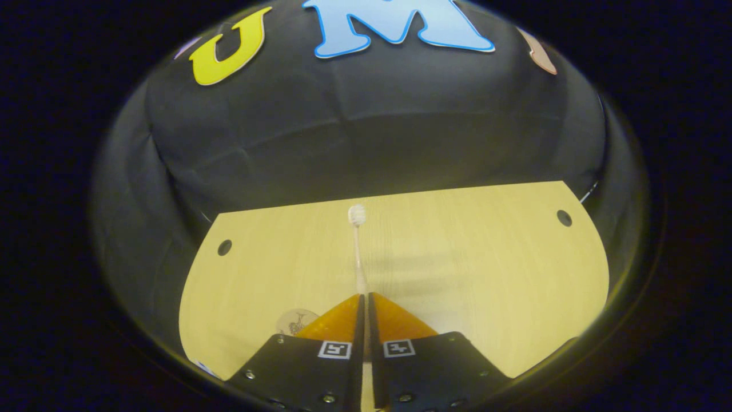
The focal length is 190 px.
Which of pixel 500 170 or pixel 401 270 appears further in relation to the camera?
pixel 500 170

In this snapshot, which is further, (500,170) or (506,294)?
(500,170)

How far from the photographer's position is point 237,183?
461 mm

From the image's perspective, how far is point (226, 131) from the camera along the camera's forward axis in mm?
333

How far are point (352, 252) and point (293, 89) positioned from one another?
384mm

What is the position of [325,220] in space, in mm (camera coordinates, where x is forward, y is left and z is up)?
(380, 89, -22)

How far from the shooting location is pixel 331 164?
16.20 inches

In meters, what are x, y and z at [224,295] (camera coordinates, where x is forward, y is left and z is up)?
(0.262, 0.304, -0.204)

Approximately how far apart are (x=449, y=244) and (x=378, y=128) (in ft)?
0.93

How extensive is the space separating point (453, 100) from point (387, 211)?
293mm

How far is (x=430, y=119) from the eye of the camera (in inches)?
12.14

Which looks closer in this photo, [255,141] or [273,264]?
[273,264]

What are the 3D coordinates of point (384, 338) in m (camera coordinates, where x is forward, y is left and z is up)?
(0.075, -0.009, -0.076)

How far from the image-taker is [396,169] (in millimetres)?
406

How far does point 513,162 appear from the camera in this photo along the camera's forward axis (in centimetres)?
33.8

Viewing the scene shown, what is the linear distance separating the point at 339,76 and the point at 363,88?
58 millimetres

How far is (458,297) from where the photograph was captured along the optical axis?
0.714 feet

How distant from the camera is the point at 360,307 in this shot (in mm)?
117

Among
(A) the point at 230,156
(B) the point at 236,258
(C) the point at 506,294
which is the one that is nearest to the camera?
(C) the point at 506,294

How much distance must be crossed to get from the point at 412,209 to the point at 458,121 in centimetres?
23.2

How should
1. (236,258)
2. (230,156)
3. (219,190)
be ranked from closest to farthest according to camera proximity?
1. (236,258)
2. (230,156)
3. (219,190)

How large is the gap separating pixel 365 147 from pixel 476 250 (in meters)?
0.32

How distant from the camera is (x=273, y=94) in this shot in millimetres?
278
